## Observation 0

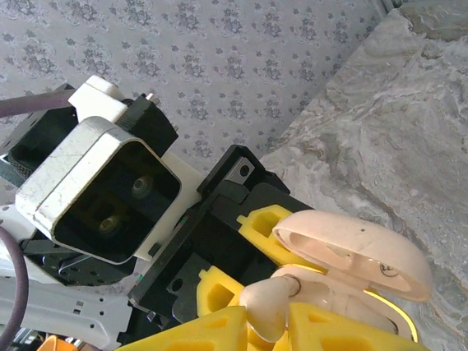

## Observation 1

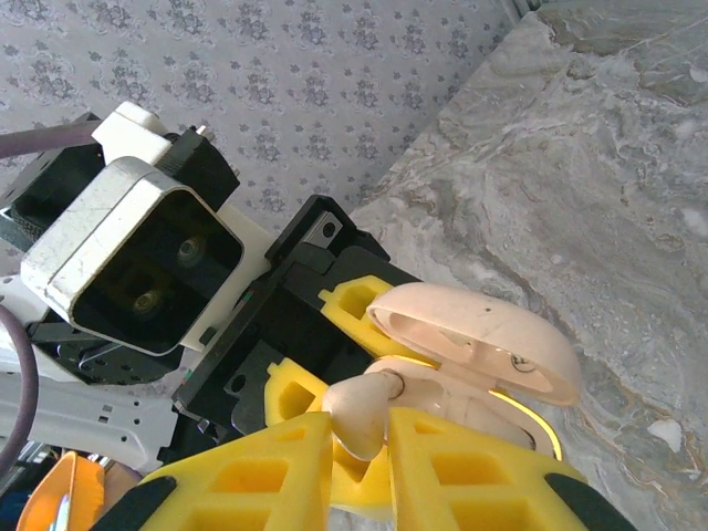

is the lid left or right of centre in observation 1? Right
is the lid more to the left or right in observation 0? Right
